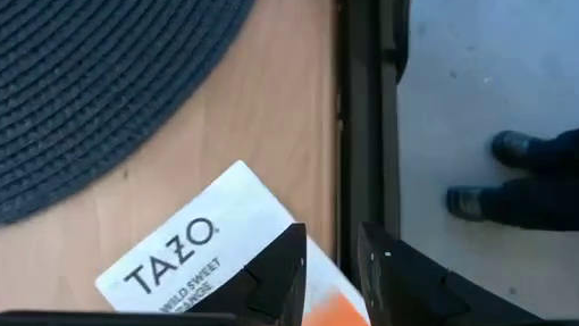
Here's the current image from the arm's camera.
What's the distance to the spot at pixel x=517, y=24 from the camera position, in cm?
Around 118 cm
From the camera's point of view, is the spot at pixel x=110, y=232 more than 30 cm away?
No
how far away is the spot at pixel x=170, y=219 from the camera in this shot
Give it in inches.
Around 5 in
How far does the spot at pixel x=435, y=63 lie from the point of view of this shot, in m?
Around 1.13 m
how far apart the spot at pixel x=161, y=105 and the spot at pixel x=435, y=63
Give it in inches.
Around 45 in
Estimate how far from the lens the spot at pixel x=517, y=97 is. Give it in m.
Around 1.13 m
